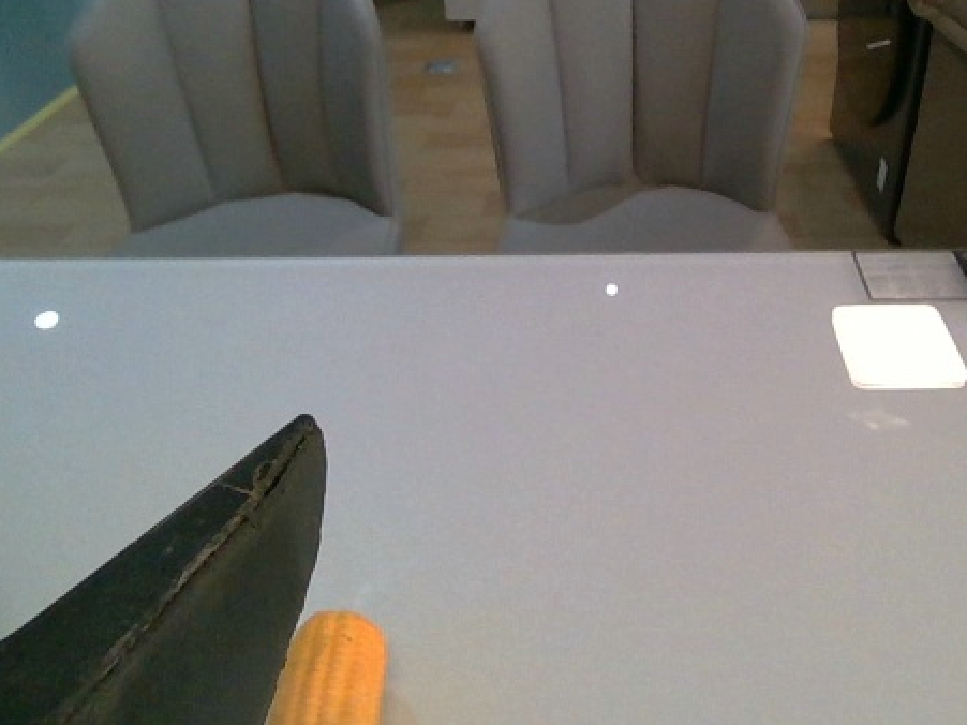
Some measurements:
The lateral move that lines the hand up with the corn at x=331, y=691 is 13.1 cm to the left.
Measured along the approach axis, the fingertips are short of the corn at x=331, y=691 by 15.6 cm.
To line up on the corn at x=331, y=691, the camera view shows the gripper should go down.
